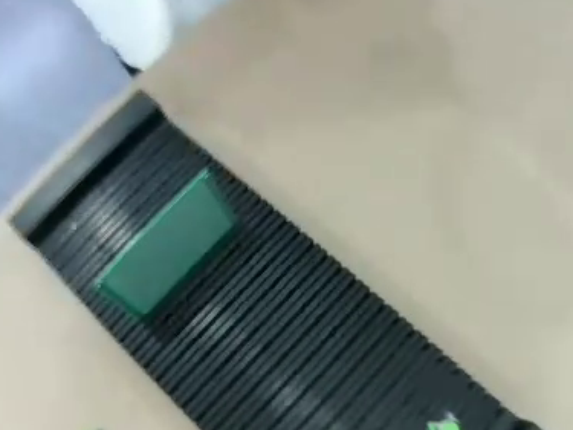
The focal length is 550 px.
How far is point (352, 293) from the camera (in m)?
0.447
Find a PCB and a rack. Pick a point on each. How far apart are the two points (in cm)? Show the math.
PCB: pixel (167, 241), depth ≈ 42.9 cm
Rack: pixel (288, 371), depth ≈ 43.2 cm
Gap in the image plane ≈ 13.9 cm
Depth gap = 43.2 − 42.9 = 0.3 cm
Distance = √(gap in the image plane² + depth gap²) = √(13.9² + 0.3²) = 13.9 cm
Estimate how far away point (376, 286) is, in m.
0.468
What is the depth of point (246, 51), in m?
0.556
